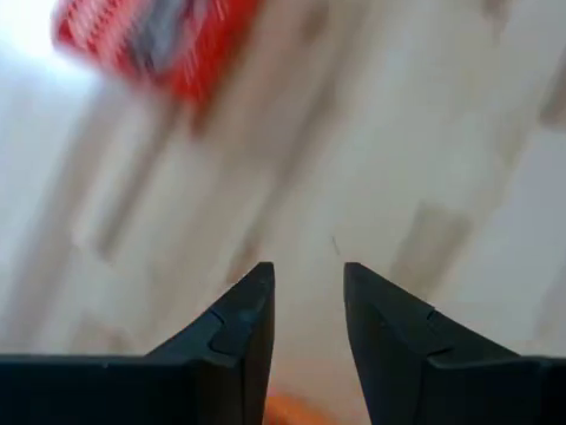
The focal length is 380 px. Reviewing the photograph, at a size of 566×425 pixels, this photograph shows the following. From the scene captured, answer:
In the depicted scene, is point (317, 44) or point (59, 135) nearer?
point (317, 44)

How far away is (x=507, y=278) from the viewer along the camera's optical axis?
0.22 m

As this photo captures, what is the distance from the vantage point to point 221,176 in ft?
0.88

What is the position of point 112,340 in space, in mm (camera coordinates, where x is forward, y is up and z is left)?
(268, -91, 121)

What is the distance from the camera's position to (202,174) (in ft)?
0.89

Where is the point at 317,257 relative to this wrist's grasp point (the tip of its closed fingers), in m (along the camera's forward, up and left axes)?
(0.134, -0.009, -0.013)

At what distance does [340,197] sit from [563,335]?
0.14 meters

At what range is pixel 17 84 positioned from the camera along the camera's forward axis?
0.33 metres

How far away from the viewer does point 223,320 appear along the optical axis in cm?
6.9

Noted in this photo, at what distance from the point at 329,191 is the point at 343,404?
0.425 feet

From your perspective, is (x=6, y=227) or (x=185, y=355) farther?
(x=6, y=227)

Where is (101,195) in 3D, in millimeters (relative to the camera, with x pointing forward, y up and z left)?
(288, 13, 138)

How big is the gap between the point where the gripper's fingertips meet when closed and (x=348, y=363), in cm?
14.2

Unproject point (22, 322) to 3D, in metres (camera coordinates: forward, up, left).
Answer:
(0.288, -0.085, 0.200)

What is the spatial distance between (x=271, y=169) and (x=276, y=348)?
0.383ft

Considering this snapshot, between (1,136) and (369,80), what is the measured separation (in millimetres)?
306

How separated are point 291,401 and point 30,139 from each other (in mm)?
290

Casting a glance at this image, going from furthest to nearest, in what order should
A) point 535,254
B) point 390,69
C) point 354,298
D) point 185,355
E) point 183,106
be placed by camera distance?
1. point 183,106
2. point 390,69
3. point 535,254
4. point 354,298
5. point 185,355

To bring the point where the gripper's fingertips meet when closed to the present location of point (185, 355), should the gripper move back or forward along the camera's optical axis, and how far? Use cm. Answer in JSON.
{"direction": "back", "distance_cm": 5.3}

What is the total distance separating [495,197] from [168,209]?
0.21 meters

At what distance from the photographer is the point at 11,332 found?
11.38 inches

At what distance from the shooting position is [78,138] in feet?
0.99

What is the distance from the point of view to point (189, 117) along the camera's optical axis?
0.919ft

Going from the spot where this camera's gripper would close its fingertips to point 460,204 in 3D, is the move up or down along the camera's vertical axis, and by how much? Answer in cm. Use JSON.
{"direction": "up", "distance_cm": 2.5}

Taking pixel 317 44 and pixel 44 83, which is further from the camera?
pixel 44 83

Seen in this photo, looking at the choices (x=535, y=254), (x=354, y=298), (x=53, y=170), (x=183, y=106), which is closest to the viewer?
(x=354, y=298)

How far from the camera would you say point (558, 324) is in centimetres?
20.7
